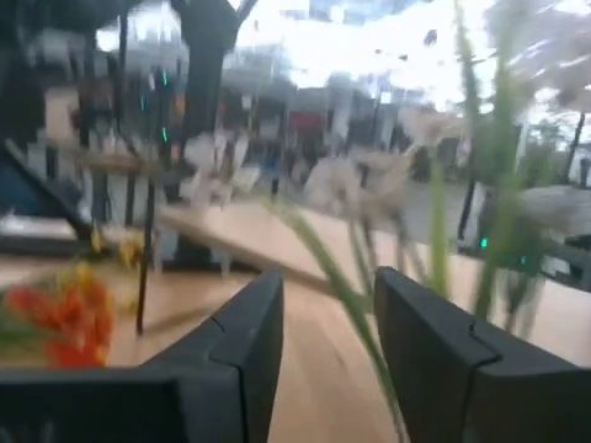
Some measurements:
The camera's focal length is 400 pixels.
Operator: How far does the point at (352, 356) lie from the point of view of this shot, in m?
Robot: Approximately 0.471 m
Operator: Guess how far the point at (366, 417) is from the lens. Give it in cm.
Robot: Approximately 37.0 cm
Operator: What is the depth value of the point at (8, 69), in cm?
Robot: Approximately 25.7 cm
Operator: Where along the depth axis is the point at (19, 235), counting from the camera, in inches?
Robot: Approximately 24.6 in
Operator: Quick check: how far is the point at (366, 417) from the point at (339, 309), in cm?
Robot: Approximately 22.5 cm
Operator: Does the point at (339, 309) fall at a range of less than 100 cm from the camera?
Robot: Yes
